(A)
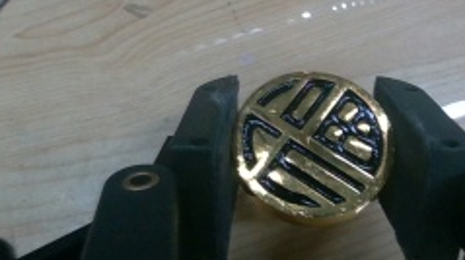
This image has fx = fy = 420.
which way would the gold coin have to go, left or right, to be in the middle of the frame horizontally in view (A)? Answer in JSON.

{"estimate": "left"}

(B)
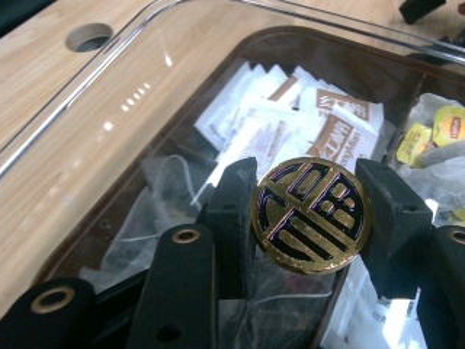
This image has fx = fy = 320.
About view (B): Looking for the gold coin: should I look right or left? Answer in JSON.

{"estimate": "right"}

